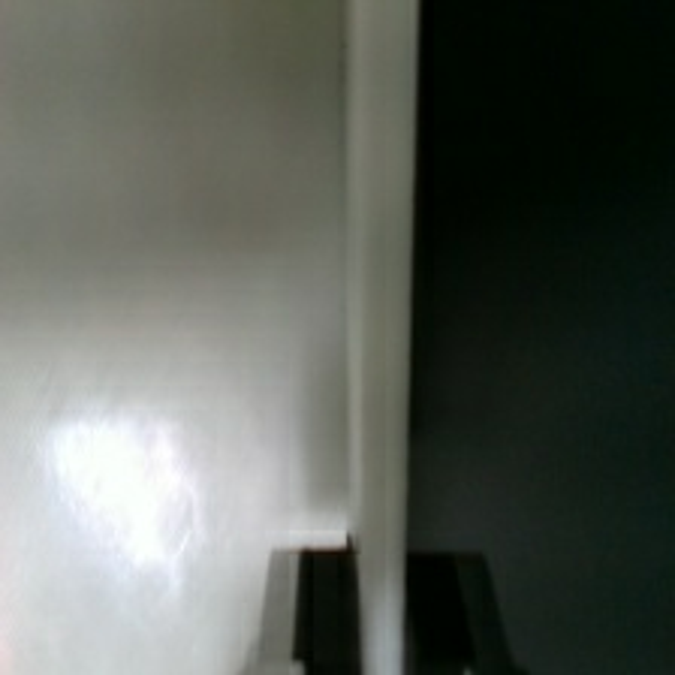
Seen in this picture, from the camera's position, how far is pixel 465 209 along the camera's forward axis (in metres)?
0.113

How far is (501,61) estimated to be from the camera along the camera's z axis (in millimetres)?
107

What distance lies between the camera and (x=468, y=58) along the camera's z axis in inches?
4.20

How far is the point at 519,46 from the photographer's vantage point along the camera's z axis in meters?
0.107

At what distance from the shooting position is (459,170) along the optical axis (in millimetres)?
111

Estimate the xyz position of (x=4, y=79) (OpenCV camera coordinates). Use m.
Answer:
(-0.054, -0.023, 0.076)

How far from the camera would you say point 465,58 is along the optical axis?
107mm

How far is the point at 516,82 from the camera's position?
0.108 metres

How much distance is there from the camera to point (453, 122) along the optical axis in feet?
0.358

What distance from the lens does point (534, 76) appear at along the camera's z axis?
0.108 m
